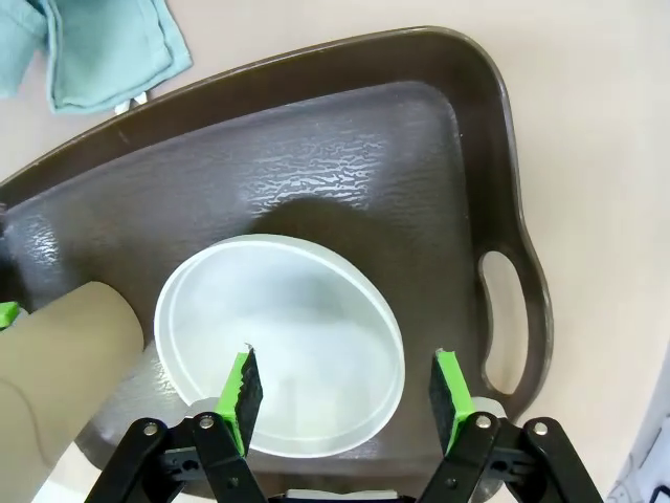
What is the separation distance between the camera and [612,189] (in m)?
0.157

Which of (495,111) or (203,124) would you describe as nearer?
(495,111)

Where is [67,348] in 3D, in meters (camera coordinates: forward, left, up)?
(0.172, 0.150, -0.050)

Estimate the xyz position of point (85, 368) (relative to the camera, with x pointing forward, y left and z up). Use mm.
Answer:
(178, 143, -62)

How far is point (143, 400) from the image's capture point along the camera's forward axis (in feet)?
0.867

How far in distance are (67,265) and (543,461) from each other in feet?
0.971

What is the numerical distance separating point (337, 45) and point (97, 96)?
6.08 inches

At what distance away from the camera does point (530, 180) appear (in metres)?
0.165

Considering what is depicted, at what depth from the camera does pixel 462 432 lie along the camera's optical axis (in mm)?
93

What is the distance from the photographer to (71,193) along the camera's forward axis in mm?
208

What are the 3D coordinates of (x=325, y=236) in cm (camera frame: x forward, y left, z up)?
(18.9, 0.5, 1.1)

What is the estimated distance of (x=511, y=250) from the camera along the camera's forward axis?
15.8 centimetres

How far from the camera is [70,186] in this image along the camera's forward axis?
0.206 meters

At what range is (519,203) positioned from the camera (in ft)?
0.480

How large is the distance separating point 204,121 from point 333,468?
24.7cm

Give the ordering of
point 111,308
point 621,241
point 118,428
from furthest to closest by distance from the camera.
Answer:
point 118,428, point 111,308, point 621,241

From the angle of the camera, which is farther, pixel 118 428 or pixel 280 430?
pixel 118 428

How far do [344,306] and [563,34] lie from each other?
177 millimetres

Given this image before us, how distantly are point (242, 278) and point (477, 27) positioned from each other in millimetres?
165

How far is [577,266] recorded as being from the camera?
0.176 metres

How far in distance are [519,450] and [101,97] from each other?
0.262 metres

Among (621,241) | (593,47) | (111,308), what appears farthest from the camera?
(111,308)

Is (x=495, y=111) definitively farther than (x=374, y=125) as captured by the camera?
No
